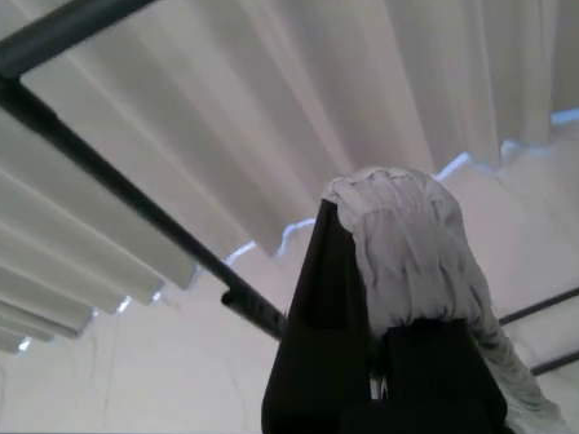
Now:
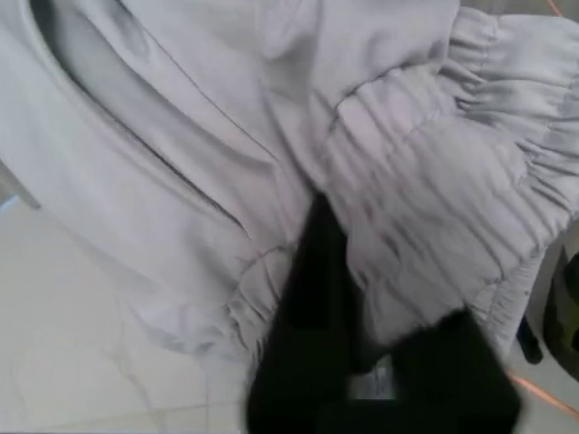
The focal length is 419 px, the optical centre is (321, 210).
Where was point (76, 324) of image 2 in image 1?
[202, 411]
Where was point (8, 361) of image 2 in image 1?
out of view
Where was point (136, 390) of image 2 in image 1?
out of view
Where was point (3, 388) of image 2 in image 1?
out of view
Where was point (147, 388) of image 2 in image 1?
out of view
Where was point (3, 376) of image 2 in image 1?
out of view
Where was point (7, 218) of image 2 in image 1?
[125, 319]
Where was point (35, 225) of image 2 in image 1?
[149, 320]
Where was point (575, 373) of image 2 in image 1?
out of view
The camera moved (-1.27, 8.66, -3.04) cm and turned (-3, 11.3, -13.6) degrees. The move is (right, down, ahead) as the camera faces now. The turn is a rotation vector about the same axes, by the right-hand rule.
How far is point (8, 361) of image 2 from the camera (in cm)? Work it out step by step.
Match in image 1: out of view, so can't triangulate
Depth: about 120.1 cm
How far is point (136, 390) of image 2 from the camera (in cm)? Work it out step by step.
Match in image 1: out of view, so can't triangulate
Depth: about 113.5 cm
